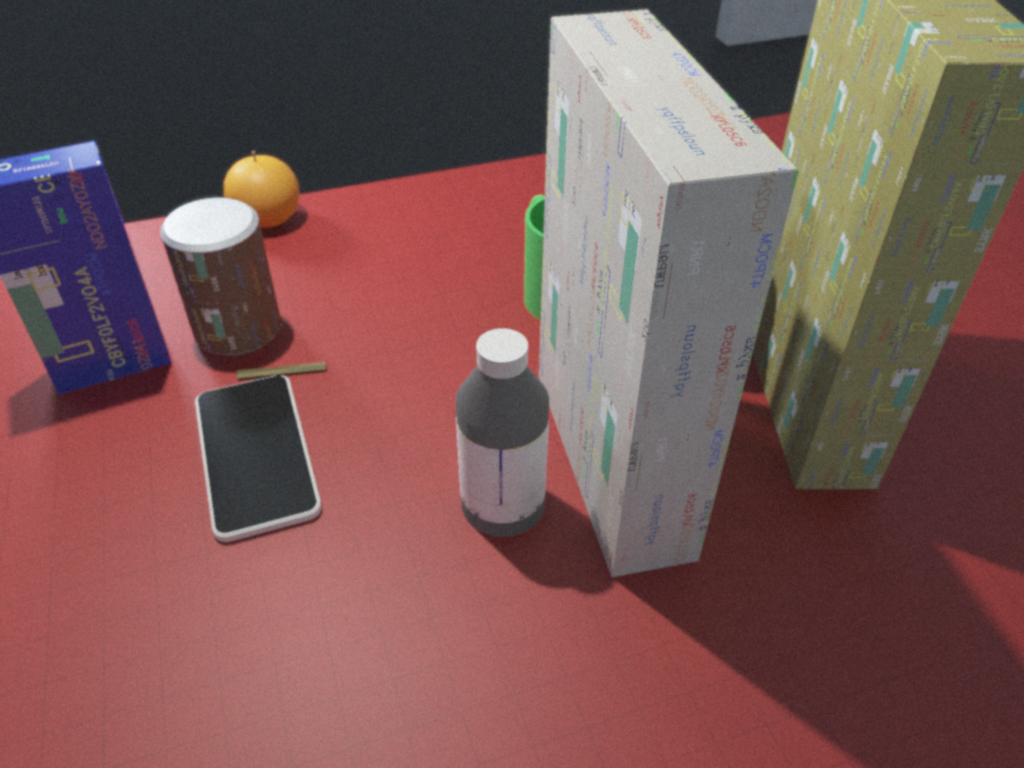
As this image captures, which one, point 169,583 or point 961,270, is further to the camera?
point 169,583

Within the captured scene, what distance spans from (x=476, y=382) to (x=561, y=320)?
0.341 ft

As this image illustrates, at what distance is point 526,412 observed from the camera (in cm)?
51.1

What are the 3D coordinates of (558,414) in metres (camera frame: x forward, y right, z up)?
(0.642, 0.035, -0.023)

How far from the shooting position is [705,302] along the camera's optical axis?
1.344 feet

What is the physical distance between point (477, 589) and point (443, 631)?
36mm

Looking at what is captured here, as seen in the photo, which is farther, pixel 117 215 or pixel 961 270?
pixel 117 215

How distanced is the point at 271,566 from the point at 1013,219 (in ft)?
2.611

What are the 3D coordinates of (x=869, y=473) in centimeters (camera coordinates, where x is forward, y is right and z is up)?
(59.8, 25.0, -6.3)

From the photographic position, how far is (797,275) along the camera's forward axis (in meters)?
0.606

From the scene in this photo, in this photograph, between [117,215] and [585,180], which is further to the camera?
[117,215]

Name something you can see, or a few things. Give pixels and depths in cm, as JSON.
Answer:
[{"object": "phone", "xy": [255, 458], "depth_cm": 61.8}, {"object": "bottle", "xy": [502, 438], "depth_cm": 51.3}]

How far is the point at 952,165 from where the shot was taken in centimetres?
43.6

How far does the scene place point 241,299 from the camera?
67.7 cm

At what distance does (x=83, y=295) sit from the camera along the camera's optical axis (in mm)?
635

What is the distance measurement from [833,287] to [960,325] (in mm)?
282

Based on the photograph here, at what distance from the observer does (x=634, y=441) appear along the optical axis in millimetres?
467

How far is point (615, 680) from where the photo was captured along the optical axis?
0.502 meters
